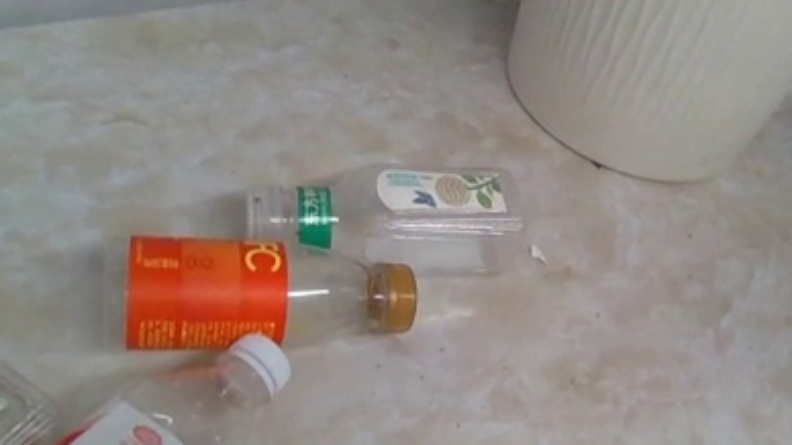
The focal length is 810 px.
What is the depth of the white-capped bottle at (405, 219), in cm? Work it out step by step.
True span ~ 15.9 cm
Endpoints: (247, 216), (520, 222)
Span in the image = sqrt((520 - 247)**2 + (222 - 216)**2) = 273 px
Distance = focal length * true span / span in the image = 810 * 15.9 / 273 = 47.2 cm
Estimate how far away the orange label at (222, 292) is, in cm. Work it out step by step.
True span ~ 7.4 cm
Endpoints: (127, 292), (286, 292)
Span in the image = 286 - 127 = 159 px
Distance = focal length * true span / span in the image = 810 * 7.4 / 159 = 37.7 cm
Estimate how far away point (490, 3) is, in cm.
74.5
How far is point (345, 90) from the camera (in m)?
0.607
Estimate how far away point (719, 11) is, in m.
0.508
